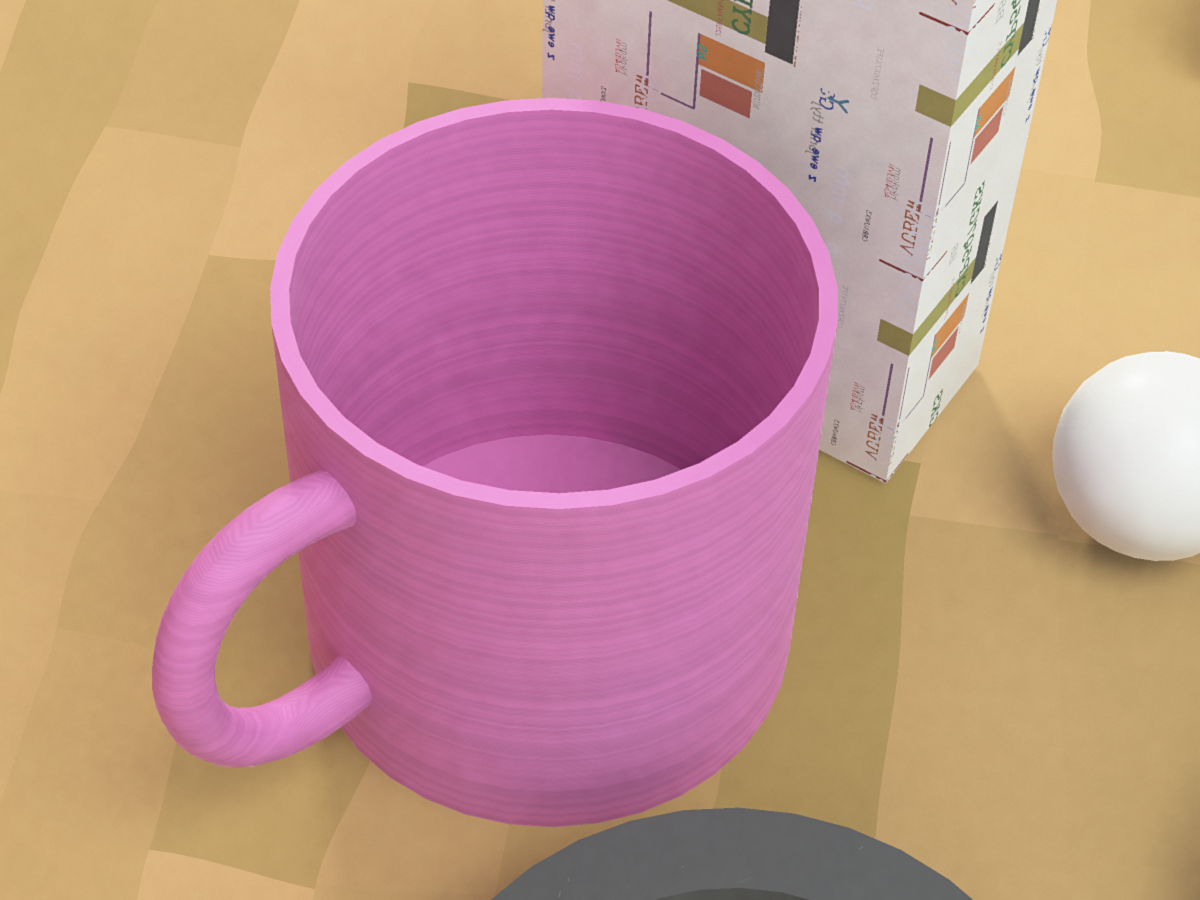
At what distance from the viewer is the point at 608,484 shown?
468mm

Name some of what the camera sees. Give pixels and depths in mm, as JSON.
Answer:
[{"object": "mug", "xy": [530, 372], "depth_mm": 461}]

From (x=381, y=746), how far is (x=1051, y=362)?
0.551 feet

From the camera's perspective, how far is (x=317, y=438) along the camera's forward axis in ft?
1.212

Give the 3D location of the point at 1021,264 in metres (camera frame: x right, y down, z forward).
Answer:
(0.091, -0.040, 0.515)

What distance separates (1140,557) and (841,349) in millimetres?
69

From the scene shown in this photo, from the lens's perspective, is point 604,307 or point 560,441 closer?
point 604,307

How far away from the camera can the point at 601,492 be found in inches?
14.00

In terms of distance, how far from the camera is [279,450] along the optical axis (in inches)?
18.76

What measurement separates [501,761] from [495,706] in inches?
0.64

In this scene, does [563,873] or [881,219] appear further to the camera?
[881,219]

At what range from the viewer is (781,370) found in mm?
419

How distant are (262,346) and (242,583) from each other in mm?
138

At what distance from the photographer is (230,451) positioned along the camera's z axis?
1.562ft

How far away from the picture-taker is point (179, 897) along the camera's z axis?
411mm

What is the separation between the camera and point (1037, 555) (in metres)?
0.464

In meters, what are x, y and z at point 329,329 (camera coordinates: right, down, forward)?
(-0.047, -0.021, 0.414)

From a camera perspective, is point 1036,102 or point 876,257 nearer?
point 876,257
